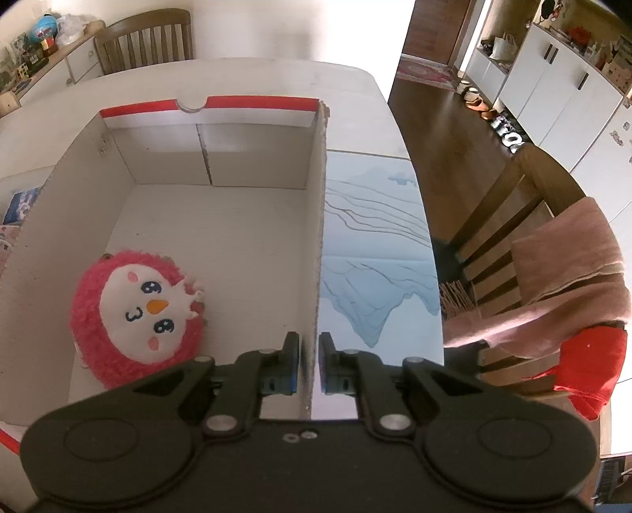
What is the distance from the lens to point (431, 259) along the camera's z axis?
0.875 ft

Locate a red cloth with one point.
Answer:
(589, 375)

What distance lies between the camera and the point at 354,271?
25.6 centimetres

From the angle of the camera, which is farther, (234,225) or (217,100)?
(234,225)

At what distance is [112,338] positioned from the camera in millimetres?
139

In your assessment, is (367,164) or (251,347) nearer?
(251,347)

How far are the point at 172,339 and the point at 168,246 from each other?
117 millimetres

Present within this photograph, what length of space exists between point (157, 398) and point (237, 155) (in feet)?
0.770

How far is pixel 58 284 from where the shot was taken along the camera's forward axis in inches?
6.54

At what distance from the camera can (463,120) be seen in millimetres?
1755

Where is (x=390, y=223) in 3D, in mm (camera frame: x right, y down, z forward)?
(81, -47, 282)

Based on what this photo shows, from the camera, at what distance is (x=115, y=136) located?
21.6 centimetres

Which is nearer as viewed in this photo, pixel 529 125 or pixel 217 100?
pixel 217 100

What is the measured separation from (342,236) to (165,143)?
190 mm

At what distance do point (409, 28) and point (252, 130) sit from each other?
9.538 ft

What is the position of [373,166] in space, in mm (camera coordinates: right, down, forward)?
(74, -120, 319)

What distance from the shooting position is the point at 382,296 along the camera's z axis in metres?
0.246

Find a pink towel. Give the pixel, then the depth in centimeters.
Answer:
(561, 268), 34.2 centimeters

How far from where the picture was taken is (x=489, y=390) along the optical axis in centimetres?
6.2
